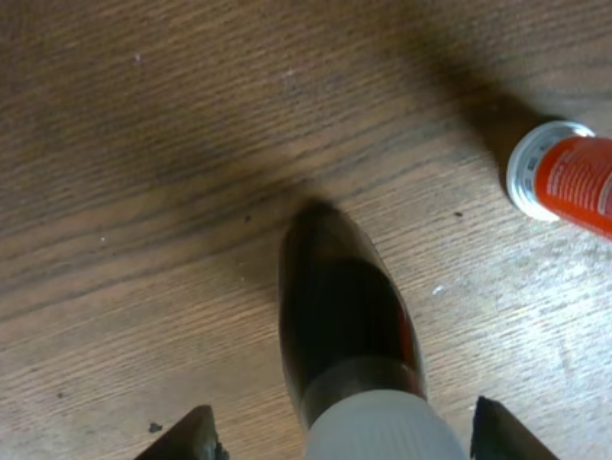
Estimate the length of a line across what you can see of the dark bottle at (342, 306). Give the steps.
Real size ≈ 3.0 cm
Edge pixels: (280, 322), (398, 293)
Size in the image = √((398 − 280)² + (322 − 293)²) = 122 px
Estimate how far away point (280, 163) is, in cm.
16.0
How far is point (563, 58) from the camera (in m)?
0.156
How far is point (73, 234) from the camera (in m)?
0.162
